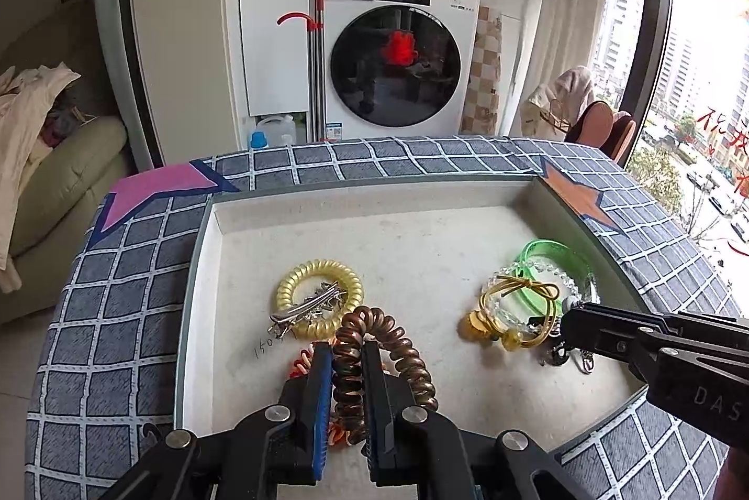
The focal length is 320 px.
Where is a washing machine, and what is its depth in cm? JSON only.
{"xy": [397, 26], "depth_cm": 88.2}
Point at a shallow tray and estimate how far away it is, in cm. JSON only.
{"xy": [423, 244], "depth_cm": 23.5}
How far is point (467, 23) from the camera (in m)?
0.886
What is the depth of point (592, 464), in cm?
11.9
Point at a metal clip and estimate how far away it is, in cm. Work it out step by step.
Position in the image: (327, 296)
Edges: (269, 332), (340, 288)
Size in pixels = √((340 - 269)² + (332 - 288)²) = 84 px
True size ≈ 5.0 cm
Distance from the camera = focal length · true size / size in pixels = 320 · 5.0 / 84 = 19.0 cm
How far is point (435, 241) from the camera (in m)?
0.237
